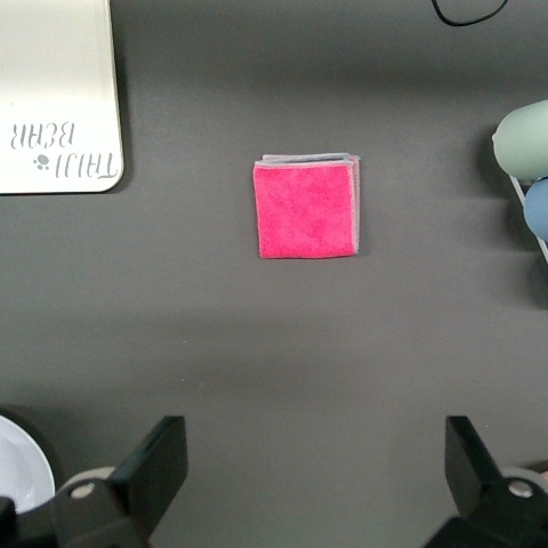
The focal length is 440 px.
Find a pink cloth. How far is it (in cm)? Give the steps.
Position in the image: (305, 208)
Edge pixels: (256, 207), (359, 205)
Size in the image = √((359 - 256)² + (207 - 205)²) = 103 px
True size ≈ 12.2 cm
Distance from the camera = focal length · true size / size in the image = 440 · 12.2 / 103 = 52.1 cm
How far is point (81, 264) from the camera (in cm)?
56.3
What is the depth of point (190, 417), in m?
0.589
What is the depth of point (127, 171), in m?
0.543
